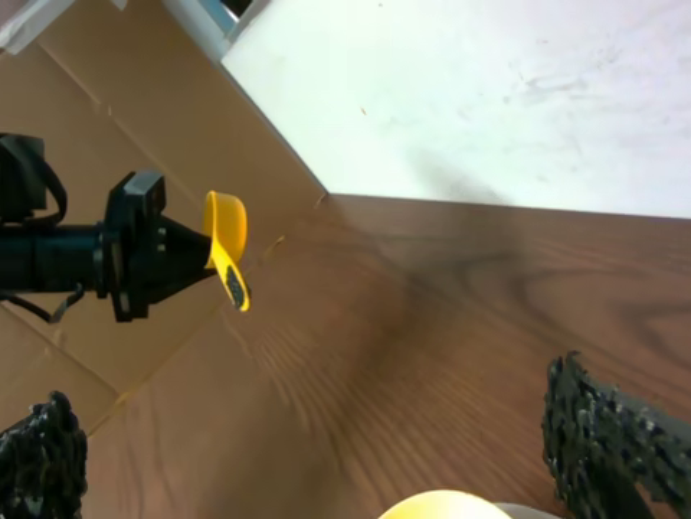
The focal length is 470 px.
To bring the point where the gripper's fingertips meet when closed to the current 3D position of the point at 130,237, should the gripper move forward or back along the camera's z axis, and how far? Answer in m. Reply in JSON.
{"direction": "forward", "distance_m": 0.255}

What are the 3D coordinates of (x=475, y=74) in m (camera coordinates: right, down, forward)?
(0.120, -0.173, 0.449)

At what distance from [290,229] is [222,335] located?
0.917ft

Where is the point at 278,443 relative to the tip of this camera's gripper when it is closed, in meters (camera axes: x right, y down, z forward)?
(-0.065, 0.171, 0.423)

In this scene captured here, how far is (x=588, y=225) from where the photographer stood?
0.475 metres

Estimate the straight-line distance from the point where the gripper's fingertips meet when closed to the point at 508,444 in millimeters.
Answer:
313

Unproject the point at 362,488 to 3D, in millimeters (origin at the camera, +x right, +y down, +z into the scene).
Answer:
(13, 198, 409)

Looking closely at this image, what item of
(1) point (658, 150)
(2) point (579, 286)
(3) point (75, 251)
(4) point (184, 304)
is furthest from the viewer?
(4) point (184, 304)

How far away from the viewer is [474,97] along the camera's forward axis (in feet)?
1.557

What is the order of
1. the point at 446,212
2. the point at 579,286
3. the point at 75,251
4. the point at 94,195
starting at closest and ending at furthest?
the point at 75,251
the point at 579,286
the point at 446,212
the point at 94,195

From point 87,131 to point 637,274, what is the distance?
0.834 m

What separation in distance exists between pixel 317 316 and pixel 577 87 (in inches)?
16.53

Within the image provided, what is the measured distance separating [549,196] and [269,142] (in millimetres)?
590

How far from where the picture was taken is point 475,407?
0.401m

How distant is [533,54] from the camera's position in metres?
0.389

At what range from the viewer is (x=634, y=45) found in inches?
13.10

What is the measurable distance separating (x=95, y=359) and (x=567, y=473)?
95.3 centimetres

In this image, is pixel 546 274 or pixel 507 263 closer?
pixel 546 274

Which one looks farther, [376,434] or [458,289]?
[458,289]

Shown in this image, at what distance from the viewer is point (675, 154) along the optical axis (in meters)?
0.374

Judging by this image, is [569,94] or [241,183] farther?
[241,183]

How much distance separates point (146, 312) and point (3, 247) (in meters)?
0.118

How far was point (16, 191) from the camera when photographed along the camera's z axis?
0.325m

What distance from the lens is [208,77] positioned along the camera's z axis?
2.840 ft

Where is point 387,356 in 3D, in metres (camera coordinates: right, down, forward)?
(0.044, 0.105, 0.514)

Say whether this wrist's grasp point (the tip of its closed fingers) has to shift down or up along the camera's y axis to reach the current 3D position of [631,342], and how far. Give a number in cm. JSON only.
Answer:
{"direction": "down", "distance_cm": 2.6}

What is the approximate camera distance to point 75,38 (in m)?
0.757
